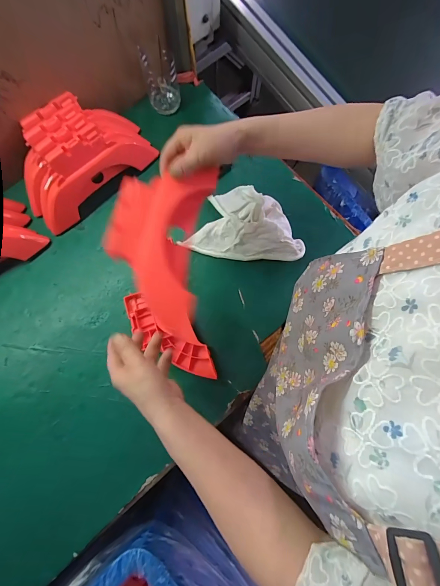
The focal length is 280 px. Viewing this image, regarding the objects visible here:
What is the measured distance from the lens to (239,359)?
493mm

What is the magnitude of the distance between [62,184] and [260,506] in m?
0.531

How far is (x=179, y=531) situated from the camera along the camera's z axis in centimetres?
47.9

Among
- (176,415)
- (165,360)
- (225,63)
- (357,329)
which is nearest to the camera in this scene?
(357,329)

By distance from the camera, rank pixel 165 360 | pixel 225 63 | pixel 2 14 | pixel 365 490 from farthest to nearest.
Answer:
pixel 225 63, pixel 2 14, pixel 165 360, pixel 365 490

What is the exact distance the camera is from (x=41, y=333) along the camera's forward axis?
19.36 inches

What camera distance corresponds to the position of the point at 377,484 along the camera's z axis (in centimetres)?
16.5

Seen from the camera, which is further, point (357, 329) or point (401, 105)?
point (401, 105)

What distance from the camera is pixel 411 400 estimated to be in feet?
0.553

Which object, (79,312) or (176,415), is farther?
(79,312)

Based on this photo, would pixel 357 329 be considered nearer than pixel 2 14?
Yes

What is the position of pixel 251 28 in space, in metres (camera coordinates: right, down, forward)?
(0.063, -0.523, 0.558)

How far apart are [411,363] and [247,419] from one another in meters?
0.361

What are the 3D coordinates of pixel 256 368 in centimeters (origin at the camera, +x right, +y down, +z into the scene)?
(6.3, 13.2, 49.1)

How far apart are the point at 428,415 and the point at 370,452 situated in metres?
0.041

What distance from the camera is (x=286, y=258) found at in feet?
1.638

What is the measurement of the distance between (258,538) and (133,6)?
0.707 meters

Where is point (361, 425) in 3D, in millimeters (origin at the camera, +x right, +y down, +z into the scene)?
(92, 86, 183)

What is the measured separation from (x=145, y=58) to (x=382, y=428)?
0.641m

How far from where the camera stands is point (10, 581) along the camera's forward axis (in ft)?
1.271

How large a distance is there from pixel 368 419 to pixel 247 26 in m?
0.725

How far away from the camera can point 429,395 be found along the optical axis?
163mm

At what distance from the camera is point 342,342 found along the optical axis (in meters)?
0.228
